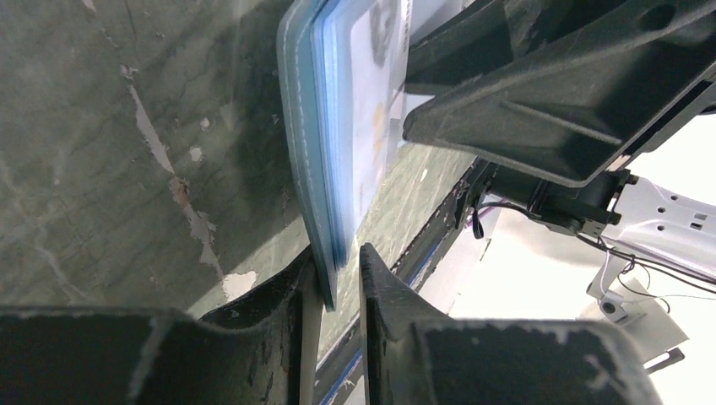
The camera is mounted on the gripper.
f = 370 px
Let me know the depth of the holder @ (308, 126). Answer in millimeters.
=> 90 mm, roughly.
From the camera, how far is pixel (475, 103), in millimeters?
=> Roughly 128 mm from the viewpoint.
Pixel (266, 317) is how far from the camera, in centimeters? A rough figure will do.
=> Roughly 7 cm.
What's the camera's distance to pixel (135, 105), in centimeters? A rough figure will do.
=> Roughly 8 cm from the viewpoint.
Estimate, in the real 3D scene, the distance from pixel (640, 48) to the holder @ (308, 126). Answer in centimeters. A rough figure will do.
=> That's roughly 12 cm.
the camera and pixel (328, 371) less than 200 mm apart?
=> No
